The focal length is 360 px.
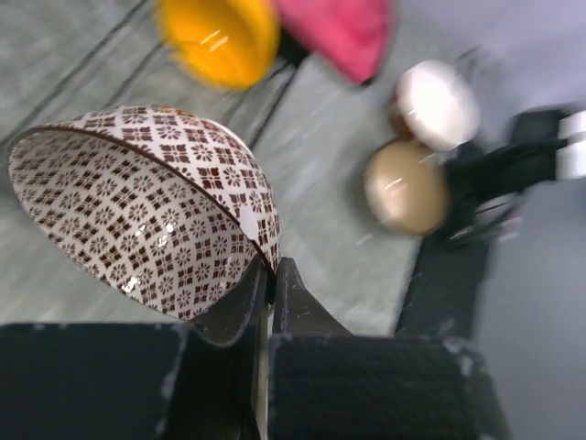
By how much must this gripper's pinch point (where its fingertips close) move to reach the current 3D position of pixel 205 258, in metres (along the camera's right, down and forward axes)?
(-0.037, 0.000, 0.028)

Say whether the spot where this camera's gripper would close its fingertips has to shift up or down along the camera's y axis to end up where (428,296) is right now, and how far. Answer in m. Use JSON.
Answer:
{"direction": "down", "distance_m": 0.075}

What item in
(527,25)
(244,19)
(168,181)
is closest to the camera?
(168,181)

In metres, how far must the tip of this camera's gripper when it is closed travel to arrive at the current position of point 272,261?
0.026

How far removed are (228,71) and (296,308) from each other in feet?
1.068

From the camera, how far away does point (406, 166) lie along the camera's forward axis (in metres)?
0.428

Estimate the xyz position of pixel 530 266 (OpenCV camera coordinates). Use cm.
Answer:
(37.8, 6.9, 56.1)

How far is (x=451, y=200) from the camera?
500 mm

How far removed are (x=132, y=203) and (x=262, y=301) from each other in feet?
0.340

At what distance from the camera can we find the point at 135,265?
0.174m

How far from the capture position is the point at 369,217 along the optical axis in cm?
44.3

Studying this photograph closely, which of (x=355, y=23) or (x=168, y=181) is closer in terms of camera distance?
(x=168, y=181)

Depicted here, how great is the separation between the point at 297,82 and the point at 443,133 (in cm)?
19.6

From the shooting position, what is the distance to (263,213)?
124 mm

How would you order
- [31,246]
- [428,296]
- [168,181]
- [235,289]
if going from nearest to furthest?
[235,289] < [168,181] < [31,246] < [428,296]

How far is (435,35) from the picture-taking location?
62.3cm

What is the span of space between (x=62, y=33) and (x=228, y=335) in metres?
0.391

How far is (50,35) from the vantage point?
33.1cm

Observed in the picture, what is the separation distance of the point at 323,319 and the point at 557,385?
2.008 ft

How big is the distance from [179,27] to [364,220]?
0.942 ft

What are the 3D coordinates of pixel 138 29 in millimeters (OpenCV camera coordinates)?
(-160, -201, 371)

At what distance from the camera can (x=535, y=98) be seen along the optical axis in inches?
26.58

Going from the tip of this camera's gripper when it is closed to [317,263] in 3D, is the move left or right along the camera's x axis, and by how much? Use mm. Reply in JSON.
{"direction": "right", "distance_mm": 34}

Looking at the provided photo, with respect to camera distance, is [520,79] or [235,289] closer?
[235,289]

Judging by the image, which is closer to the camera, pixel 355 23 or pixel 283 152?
pixel 283 152

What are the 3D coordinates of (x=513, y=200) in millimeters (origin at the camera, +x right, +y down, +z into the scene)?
(294, -29, 472)

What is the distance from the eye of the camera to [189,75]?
38.4cm
